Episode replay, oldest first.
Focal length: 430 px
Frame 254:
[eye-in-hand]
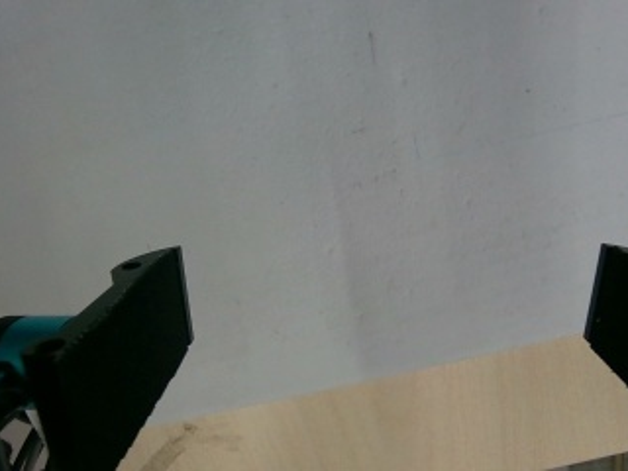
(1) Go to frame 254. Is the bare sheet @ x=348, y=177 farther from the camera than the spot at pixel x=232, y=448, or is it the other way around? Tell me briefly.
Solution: The farther one is the spot at pixel x=232, y=448.
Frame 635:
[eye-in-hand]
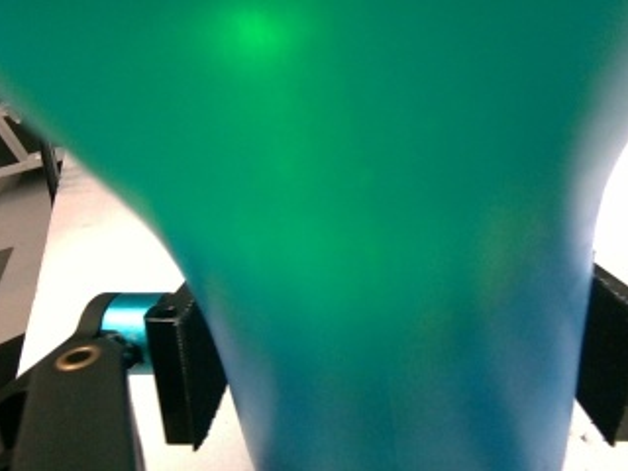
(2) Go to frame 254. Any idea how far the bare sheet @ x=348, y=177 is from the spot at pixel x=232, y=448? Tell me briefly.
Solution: I get 19.2 cm.
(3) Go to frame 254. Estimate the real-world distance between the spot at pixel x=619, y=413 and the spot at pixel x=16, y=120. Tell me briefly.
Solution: Around 39.3 cm.
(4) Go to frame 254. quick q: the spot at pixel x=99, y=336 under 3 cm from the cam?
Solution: no
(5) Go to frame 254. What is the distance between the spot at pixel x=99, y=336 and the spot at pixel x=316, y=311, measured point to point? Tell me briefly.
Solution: About 17.4 cm.
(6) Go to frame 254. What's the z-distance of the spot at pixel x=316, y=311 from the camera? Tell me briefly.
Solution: Roughly 23.8 cm from the viewpoint.
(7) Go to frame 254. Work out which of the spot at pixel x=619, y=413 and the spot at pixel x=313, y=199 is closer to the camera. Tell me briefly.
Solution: That would be the spot at pixel x=313, y=199.
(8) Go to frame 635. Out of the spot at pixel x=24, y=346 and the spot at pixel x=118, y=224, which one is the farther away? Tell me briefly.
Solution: It would be the spot at pixel x=118, y=224.
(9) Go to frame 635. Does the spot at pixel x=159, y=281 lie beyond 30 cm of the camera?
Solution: no
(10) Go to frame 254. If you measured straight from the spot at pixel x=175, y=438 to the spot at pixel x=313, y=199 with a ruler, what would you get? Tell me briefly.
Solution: Around 18.2 cm, point to point.
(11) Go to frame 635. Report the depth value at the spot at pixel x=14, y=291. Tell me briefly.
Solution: It's roughly 138.0 cm from the lens.
